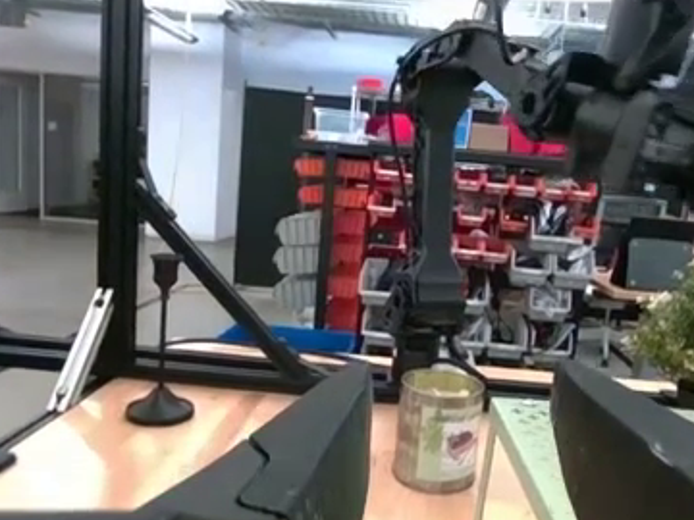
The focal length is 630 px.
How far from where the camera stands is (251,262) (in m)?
4.328

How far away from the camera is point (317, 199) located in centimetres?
292.4

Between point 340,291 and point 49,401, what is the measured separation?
2291 mm

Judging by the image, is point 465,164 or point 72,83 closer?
point 465,164

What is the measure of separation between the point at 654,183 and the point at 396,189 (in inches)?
96.78

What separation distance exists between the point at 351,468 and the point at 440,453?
49.3cm

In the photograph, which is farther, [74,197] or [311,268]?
[74,197]

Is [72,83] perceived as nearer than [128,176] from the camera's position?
No

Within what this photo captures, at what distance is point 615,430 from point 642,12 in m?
0.404

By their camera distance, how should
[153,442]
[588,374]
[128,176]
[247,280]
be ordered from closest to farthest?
[588,374], [153,442], [128,176], [247,280]

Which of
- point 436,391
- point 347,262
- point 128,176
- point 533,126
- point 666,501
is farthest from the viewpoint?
point 347,262

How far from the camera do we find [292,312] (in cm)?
312.2

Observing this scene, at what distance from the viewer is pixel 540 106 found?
480 millimetres

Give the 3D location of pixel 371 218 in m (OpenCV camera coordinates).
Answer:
(0.117, -0.187, 2.868)

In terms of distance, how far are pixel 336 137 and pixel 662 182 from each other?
260.0 centimetres

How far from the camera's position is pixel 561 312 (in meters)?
2.345

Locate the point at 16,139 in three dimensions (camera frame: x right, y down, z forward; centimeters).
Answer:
(-252.0, -91.9, 500.4)

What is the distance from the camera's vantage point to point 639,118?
32.9 cm

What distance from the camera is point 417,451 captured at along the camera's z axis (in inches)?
21.80

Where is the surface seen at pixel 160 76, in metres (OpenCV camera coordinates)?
(-1.441, -1.436, 5.045)

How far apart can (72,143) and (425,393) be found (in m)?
5.121

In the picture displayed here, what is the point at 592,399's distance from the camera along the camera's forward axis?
0.085 meters

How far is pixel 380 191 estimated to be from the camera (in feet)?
9.179
